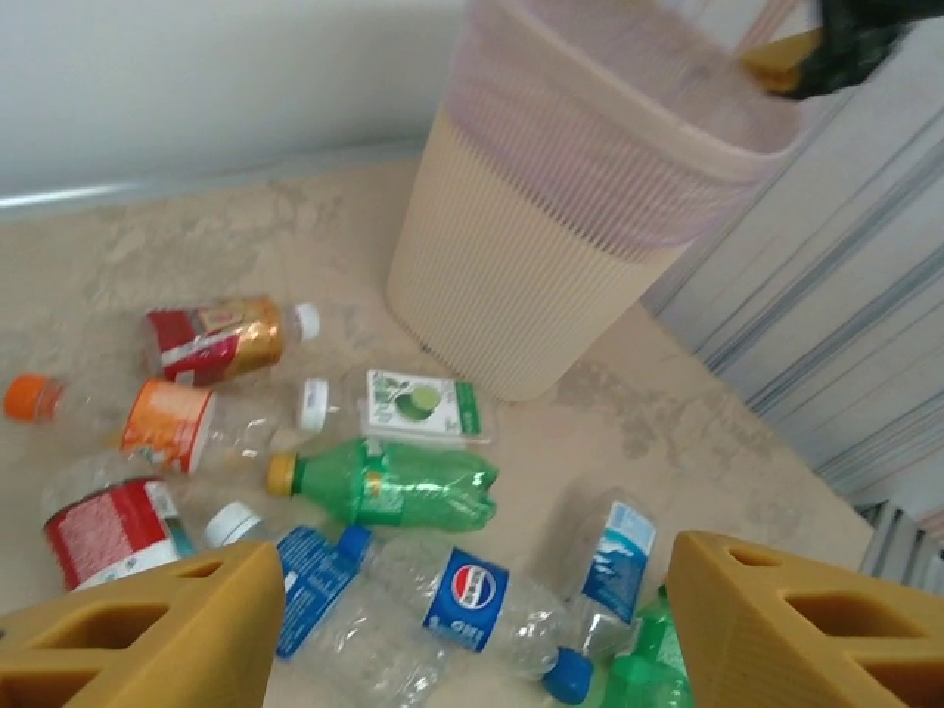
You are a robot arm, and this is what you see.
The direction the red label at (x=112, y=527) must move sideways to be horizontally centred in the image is right.
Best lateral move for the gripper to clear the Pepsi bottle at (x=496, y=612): left.
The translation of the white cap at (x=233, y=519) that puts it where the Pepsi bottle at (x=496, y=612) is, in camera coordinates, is 16.0 cm right, 6.0 cm down and 0.8 cm forward.
